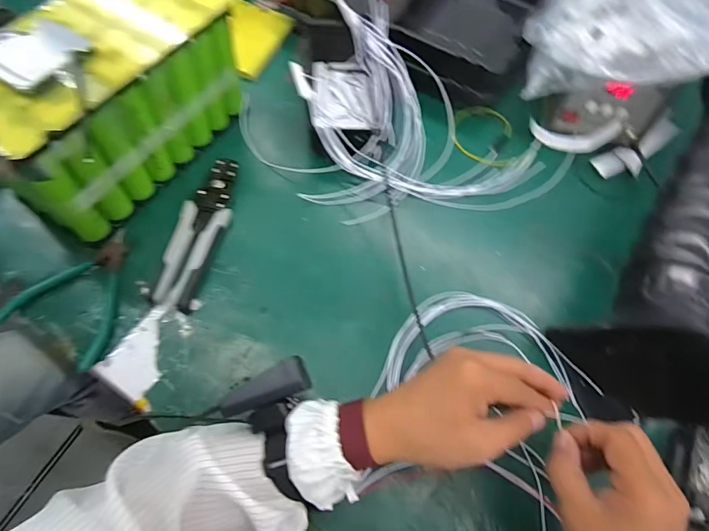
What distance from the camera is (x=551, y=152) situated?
0.561m

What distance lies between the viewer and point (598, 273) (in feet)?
1.643

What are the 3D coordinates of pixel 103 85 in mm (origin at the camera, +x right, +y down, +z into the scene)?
(-224, -160, 369)

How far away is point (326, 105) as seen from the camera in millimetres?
550

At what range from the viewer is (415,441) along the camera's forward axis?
0.954 feet

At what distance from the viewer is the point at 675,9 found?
0.461 meters

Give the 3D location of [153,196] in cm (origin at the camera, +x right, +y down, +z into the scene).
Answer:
(-23.7, -8.1, 48.6)

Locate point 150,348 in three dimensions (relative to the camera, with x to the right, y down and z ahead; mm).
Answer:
(-205, 83, 410)

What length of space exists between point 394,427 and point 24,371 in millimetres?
496

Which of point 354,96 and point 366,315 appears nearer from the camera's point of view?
point 366,315

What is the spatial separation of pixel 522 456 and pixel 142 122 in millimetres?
499

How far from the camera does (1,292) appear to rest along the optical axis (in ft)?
1.384

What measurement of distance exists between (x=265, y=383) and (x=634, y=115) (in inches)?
22.17

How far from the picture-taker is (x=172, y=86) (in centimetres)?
43.9

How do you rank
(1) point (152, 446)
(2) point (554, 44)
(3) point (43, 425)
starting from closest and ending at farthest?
(1) point (152, 446) → (2) point (554, 44) → (3) point (43, 425)

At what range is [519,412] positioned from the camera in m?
0.309

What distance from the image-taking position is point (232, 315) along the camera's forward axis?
1.399 ft

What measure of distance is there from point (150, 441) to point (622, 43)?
0.654m

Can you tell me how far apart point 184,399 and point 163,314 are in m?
0.091

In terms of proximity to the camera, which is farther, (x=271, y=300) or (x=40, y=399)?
(x=40, y=399)

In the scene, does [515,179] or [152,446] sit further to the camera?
[515,179]

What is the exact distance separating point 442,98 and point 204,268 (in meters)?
0.363

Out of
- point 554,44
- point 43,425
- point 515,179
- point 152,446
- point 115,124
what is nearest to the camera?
point 152,446
